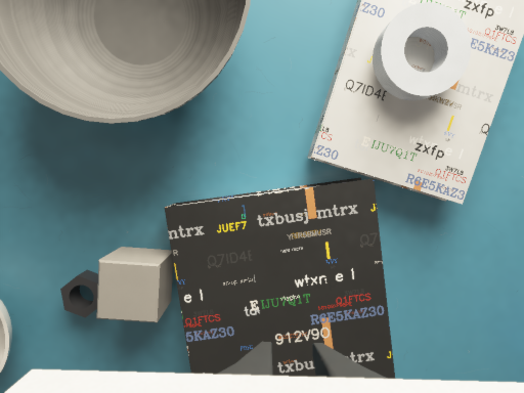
**Question:** Does the end effector have to travel left to line up with the bowl at pixel (x=117, y=52)?
a. No
b. Yes
**Answer:** b

**Question:** From the tips of the fingers, how far forward along the approach axis is the spot at pixel (x=76, y=12)?
a. 24.8cm
b. 59.7cm
c. 38.4cm
d. 16.0cm
**Answer:** d

**Question:** How far forward must the end effector still travel before its fingertips draw even with the block at pixel (x=134, y=285)?
a. 12.4cm
b. 6.7cm
**Answer:** a

**Question:** What's the approach-axis offset to the bowl at pixel (x=117, y=52) from the fingertips?
a. 16.4cm
b. 9.5cm
c. 5.5cm
**Answer:** a

**Question:** what is distance of the nut at pixel (x=75, y=296) to the camera
a. 42.2cm
b. 29.7cm
**Answer:** b

